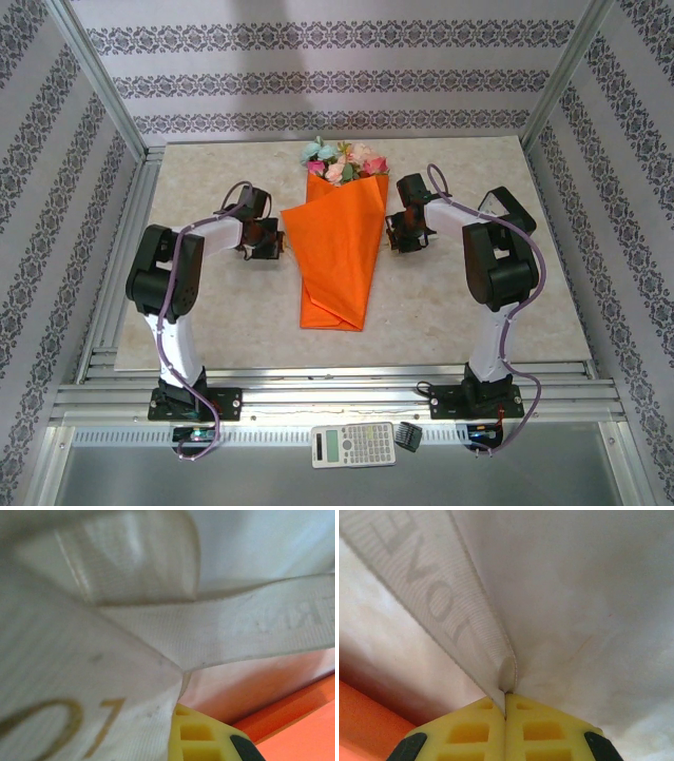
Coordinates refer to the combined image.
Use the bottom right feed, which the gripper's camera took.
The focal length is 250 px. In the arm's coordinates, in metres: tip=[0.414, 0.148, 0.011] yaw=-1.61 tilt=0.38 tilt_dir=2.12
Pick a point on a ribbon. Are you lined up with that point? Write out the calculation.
Ribbon: at (426, 585)
Where the gripper would land: (505, 701)
Offset right in the image: about -0.016 m
Offset up in the image: about 0.055 m
Image right, in the arm's axes = (cos(yaw), sin(yaw)) = (cos(-1.61), sin(-1.61)) = (-0.039, -0.999)
Image up, in the arm's axes = (-sin(yaw), cos(yaw)) = (0.999, -0.039)
Move = offset right * image right + offset up * image up = -0.016 * (-0.039, -0.999) + 0.055 * (0.999, -0.039) = (0.056, 0.014) m
Goal = tip + move = (0.414, 0.148) + (0.056, 0.014) = (0.470, 0.162) m
Distance to move = sqrt(0.056^2 + 0.014^2) = 0.058 m
Lined up (within 0.02 m)? 0.058 >= 0.02, so no
